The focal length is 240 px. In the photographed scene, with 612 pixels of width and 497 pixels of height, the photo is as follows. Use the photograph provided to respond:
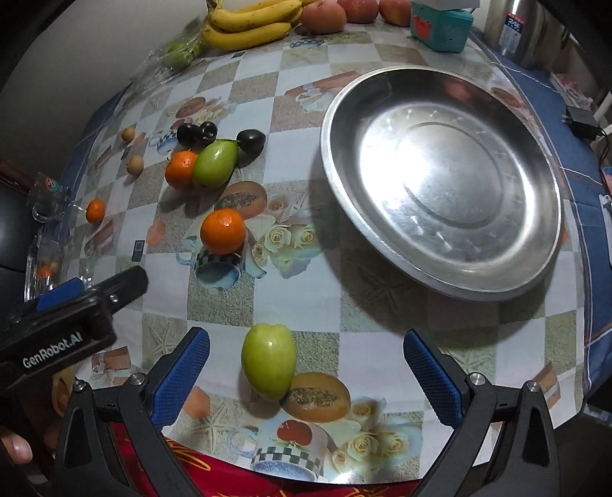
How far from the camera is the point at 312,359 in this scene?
163 mm

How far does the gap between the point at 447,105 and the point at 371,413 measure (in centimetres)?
30.1

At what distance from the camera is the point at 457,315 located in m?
0.148

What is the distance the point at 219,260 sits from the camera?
0.635 feet

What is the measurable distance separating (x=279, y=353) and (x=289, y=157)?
0.166 metres

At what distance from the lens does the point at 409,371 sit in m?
0.147

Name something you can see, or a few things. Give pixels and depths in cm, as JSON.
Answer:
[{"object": "orange", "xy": [223, 231], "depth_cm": 16.6}, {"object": "green fruit", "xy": [269, 361], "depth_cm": 13.5}, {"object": "table", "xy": [298, 283], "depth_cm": 17.7}]

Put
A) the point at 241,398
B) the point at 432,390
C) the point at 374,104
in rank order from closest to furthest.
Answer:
the point at 432,390 → the point at 241,398 → the point at 374,104

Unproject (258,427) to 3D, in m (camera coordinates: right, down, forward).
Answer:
(-0.037, 0.130, 0.150)

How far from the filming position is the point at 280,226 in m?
0.189

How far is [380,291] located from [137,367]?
257mm

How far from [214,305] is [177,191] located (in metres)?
0.135

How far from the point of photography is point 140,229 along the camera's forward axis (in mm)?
223

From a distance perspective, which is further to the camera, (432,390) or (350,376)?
(350,376)

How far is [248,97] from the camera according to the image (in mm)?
230

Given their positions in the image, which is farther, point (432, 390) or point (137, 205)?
point (137, 205)

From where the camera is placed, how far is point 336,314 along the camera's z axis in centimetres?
16.7

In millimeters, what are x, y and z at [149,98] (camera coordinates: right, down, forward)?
(-297, -316, 290)
